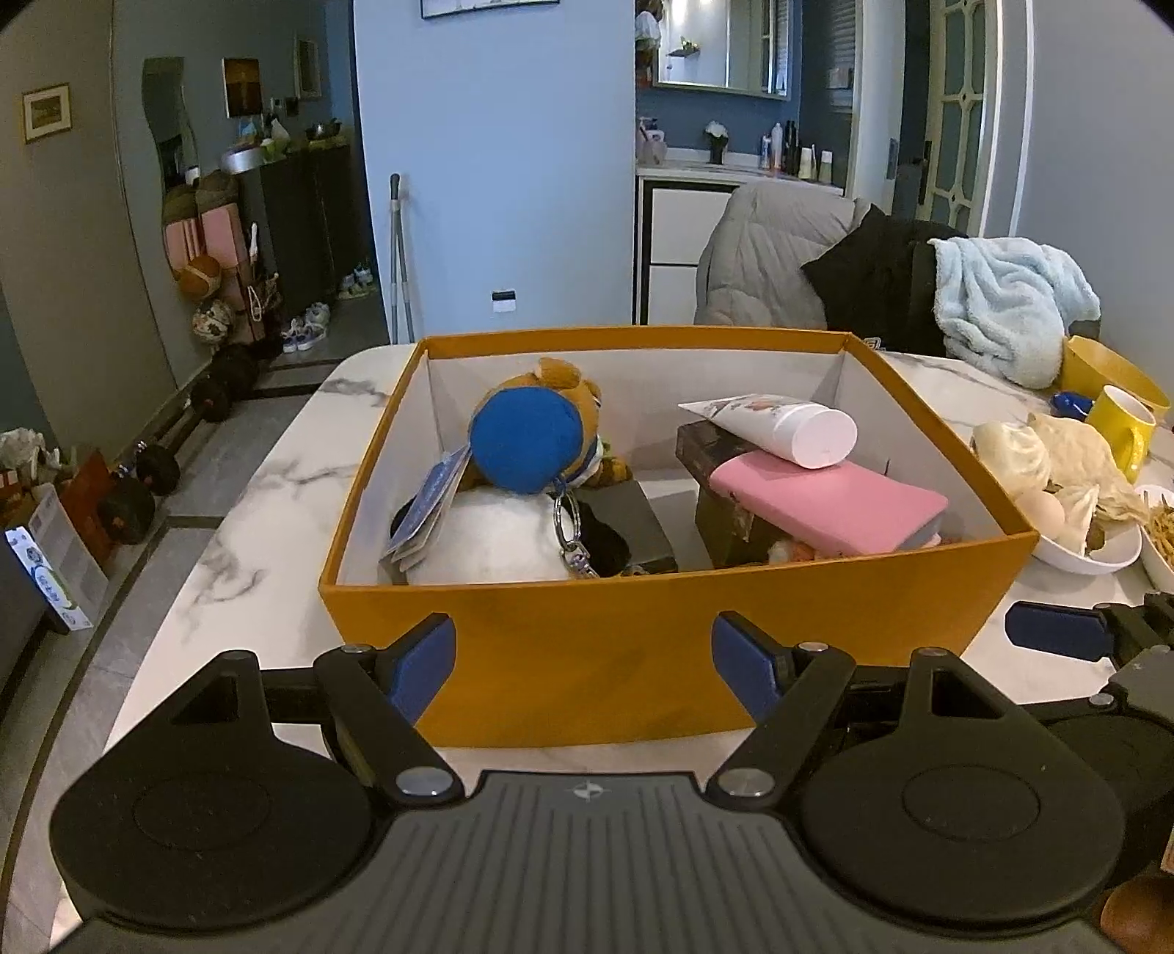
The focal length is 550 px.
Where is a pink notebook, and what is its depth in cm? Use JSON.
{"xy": [845, 508], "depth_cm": 20.2}
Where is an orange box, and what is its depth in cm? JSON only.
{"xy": [577, 660], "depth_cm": 17.5}
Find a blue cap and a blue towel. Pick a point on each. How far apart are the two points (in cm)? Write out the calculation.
Blue cap: pixel (527, 432), depth ≈ 20.9 cm
Blue towel: pixel (1009, 299), depth ≈ 50.3 cm
Difference across the image ≈ 60.0 cm
Depth difference = 50.3 - 20.9 = 29.4 cm
Distance = √(difference across the image² + depth difference²) = √(60.0² + 29.4²) = 66.8 cm
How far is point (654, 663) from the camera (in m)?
0.180
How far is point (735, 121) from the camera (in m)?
1.692
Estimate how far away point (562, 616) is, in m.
0.160
